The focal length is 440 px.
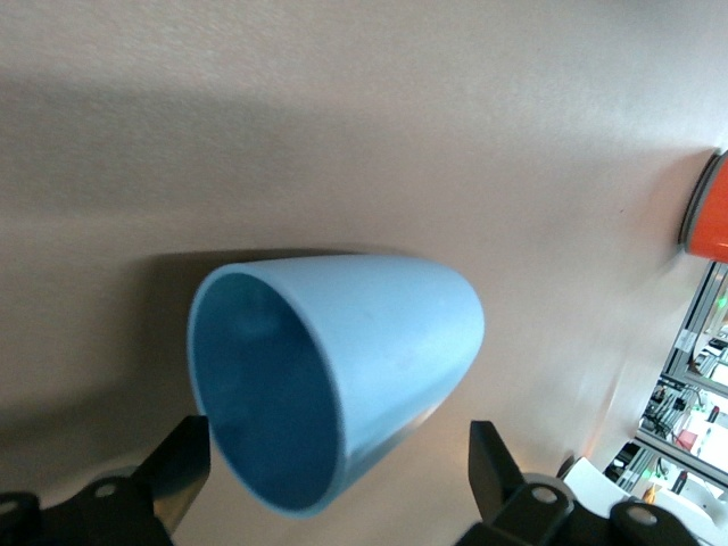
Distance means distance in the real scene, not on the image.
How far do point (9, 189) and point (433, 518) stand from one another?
387 millimetres

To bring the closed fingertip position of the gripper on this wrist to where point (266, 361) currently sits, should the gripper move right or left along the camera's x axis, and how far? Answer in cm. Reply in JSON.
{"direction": "left", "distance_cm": 2.9}

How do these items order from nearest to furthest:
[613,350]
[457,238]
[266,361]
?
[266,361] < [457,238] < [613,350]

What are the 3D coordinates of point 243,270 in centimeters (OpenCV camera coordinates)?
(-3.6, -0.2, 13.0)

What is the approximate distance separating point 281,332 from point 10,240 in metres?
0.093

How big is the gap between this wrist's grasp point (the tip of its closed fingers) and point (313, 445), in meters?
0.011

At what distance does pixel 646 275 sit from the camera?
65.0 centimetres

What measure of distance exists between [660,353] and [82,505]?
1.236 metres

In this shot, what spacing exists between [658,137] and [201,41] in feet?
1.618

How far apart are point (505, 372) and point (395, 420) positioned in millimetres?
274

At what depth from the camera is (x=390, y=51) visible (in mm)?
175

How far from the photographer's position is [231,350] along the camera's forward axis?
16.2 cm

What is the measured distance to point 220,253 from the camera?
15.4cm

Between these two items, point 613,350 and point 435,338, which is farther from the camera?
point 613,350

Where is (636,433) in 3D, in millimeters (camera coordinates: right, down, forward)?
(768, 446, 1247)

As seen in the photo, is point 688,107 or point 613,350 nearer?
point 688,107

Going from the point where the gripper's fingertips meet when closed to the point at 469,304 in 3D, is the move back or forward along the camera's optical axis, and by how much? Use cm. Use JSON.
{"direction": "forward", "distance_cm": 2.0}

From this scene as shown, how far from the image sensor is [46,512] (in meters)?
0.103

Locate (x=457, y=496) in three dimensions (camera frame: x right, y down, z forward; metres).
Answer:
(0.083, 0.202, 0.405)

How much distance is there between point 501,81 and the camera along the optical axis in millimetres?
234

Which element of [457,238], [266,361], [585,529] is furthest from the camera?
[457,238]

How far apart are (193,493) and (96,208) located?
0.299 feet

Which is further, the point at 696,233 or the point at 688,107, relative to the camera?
the point at 696,233

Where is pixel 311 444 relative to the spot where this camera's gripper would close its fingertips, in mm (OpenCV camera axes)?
(-11, 1, 2)

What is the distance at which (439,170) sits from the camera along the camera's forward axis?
223mm

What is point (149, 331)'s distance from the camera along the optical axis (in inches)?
5.71

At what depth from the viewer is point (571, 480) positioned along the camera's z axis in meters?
0.707
